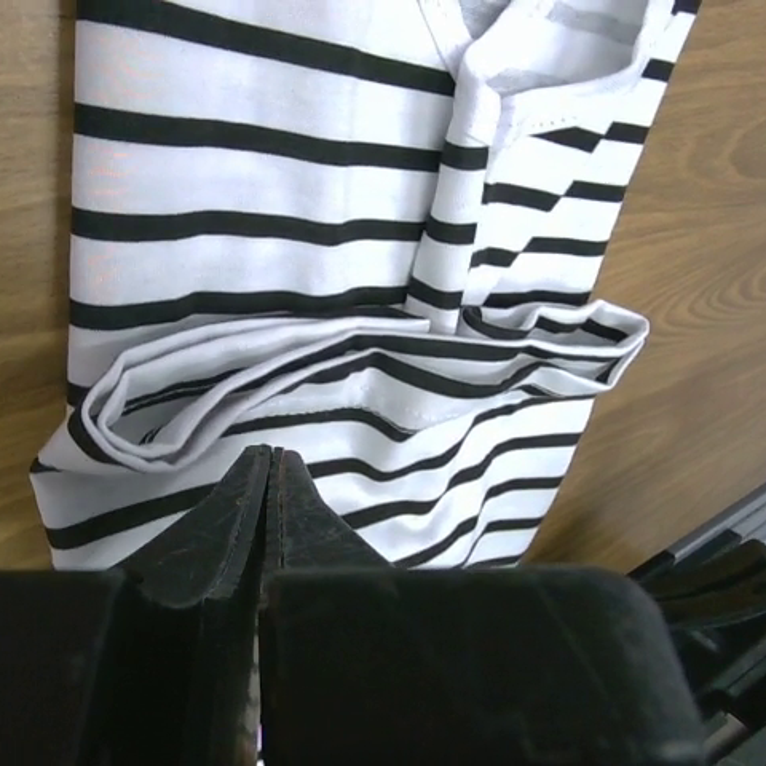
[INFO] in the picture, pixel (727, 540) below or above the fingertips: below
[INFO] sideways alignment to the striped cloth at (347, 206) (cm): right 1.9
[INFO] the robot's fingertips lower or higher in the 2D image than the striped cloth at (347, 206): lower
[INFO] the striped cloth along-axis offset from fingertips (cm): 5.1
